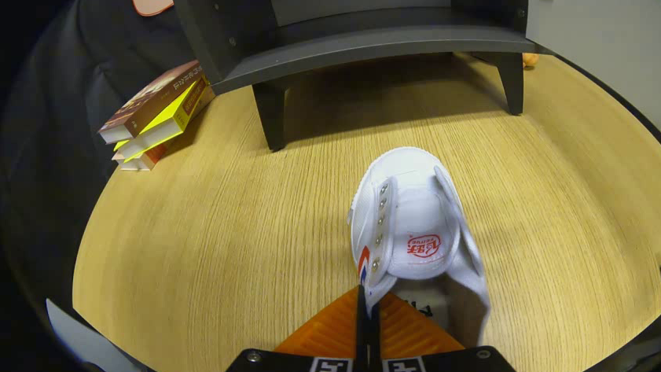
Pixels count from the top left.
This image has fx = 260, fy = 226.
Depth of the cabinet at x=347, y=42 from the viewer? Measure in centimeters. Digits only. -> 22.7
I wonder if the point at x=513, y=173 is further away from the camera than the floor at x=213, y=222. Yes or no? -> No
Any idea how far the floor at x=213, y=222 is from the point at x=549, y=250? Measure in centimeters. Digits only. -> 33.6
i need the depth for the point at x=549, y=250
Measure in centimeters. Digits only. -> 15.0
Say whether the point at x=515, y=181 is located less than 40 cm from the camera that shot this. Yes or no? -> Yes
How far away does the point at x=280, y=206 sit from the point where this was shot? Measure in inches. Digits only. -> 10.2
